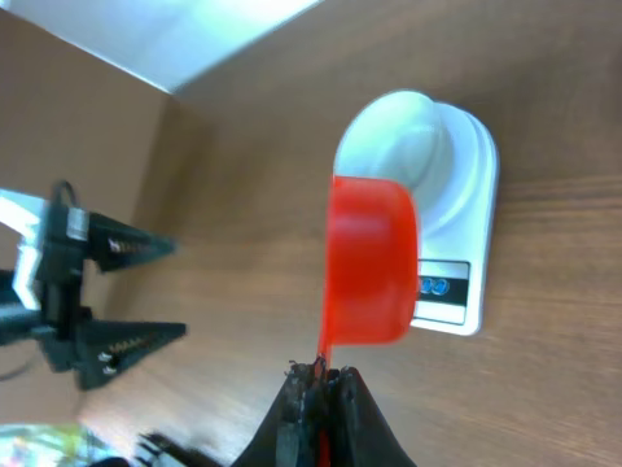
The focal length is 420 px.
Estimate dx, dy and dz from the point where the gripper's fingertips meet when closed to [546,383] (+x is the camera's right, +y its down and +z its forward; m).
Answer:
(0.174, 0.079, 0.214)

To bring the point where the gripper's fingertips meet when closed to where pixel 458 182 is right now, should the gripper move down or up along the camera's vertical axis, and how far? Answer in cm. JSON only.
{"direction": "up", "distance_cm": 8.0}

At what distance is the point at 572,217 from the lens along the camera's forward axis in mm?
329

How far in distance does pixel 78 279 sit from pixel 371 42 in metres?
0.468

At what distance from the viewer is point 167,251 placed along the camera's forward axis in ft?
1.334

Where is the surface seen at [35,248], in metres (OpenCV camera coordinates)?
(-0.188, 0.010, 0.296)

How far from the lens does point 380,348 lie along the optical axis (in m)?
0.424

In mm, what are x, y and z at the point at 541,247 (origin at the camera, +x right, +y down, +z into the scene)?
(192, 11, 340)

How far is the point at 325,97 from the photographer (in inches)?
24.28

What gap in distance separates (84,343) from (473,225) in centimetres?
32.3

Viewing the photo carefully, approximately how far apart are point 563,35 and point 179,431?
0.695 metres

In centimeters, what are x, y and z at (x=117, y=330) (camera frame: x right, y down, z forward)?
(-14.5, 7.3, 32.3)

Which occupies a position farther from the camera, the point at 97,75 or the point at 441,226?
the point at 97,75

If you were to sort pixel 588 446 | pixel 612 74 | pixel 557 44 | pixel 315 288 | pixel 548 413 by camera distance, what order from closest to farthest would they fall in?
pixel 588 446, pixel 548 413, pixel 612 74, pixel 557 44, pixel 315 288

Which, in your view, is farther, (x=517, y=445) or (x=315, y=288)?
(x=315, y=288)

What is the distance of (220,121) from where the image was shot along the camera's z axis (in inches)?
33.14

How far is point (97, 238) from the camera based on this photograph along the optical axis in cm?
37.6

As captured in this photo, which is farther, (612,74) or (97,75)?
(97,75)

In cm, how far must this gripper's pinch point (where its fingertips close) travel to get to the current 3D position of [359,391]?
1.8

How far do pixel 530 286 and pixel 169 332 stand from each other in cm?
29.6

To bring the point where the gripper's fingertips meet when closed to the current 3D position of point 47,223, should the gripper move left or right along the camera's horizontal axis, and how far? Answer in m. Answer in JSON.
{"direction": "left", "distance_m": 0.186}

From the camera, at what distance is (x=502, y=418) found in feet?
1.065

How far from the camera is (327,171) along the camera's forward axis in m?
0.566

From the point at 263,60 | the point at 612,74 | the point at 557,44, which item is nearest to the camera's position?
the point at 612,74

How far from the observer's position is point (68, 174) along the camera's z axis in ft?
3.112

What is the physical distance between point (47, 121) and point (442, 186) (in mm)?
909

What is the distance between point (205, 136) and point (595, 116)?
70.9cm
